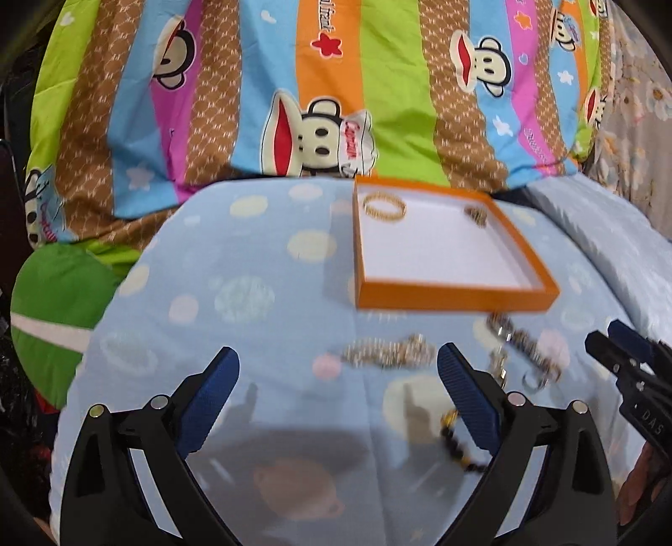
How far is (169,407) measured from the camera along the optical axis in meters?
0.062

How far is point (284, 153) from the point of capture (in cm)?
42.3

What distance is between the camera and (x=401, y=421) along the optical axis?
0.142m

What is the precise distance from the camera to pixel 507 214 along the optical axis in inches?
14.25

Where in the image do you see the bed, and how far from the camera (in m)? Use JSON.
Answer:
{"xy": [235, 269], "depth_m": 0.235}

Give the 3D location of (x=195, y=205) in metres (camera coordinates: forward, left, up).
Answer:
(0.327, 0.203, 0.098)

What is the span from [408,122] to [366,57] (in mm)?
171

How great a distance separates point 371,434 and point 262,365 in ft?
0.284

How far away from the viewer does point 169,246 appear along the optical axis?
25.5 cm

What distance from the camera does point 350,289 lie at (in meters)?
0.222

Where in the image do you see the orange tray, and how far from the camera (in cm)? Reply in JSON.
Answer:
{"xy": [454, 296], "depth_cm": 19.5}

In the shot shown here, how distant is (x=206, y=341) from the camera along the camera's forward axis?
0.176m

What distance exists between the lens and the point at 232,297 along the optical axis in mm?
210

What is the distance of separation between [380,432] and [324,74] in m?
0.535

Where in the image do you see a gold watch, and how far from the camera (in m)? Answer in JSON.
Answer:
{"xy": [477, 215], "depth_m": 0.327}

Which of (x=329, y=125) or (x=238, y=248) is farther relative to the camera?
(x=329, y=125)

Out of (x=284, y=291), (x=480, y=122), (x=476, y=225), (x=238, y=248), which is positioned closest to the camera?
(x=284, y=291)

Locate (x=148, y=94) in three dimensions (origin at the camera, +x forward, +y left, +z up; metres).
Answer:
(0.322, 0.376, 0.360)

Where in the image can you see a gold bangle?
[384, 207]

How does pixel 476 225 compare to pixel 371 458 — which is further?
pixel 476 225

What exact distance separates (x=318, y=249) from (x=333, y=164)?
0.766 feet
